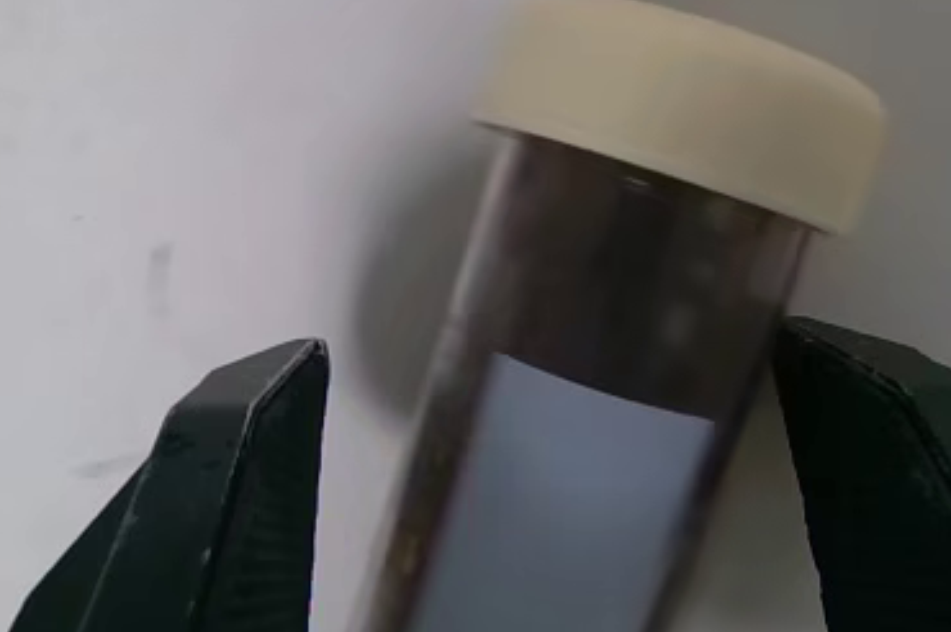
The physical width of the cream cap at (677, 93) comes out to 1.3 cm.
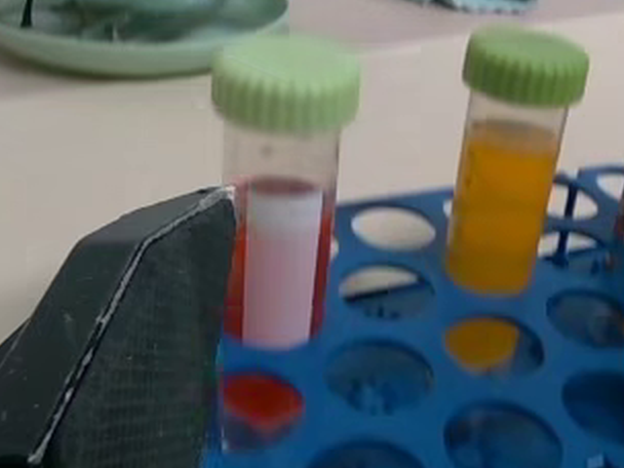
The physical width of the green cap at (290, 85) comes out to 3.2 cm.
